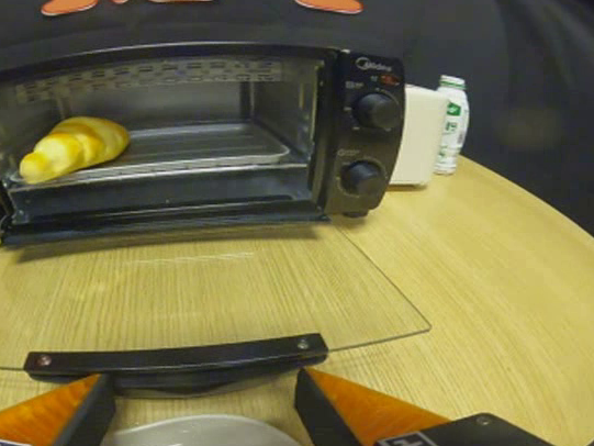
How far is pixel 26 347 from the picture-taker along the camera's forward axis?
0.564ft

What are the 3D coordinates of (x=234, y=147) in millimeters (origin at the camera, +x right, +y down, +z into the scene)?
(-56, -82, 330)

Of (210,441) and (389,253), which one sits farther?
(389,253)

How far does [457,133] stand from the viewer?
504 mm

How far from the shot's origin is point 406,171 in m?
0.43

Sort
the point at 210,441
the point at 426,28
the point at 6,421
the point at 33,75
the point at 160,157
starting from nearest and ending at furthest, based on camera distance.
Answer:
1. the point at 6,421
2. the point at 210,441
3. the point at 33,75
4. the point at 160,157
5. the point at 426,28

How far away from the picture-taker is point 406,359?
20.7 centimetres

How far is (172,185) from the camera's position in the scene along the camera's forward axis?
0.28 meters

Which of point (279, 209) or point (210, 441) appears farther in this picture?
point (279, 209)

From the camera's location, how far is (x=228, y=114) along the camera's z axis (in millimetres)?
462

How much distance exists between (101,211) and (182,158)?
0.290 ft

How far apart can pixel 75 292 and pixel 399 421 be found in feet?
0.79

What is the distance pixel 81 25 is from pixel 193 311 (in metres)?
0.77

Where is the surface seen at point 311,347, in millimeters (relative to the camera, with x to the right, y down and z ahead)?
(9, 64, 156)

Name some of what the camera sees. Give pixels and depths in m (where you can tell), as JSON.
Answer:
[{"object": "small white bottle", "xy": [454, 122], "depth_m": 0.496}, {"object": "yellow bread roll", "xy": [74, 147], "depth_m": 0.232}, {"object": "wooden table", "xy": [531, 307]}, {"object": "wire rack", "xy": [203, 146]}]

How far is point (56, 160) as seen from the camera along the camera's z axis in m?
0.22

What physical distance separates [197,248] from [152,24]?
26.10 inches

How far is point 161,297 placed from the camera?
0.23 meters
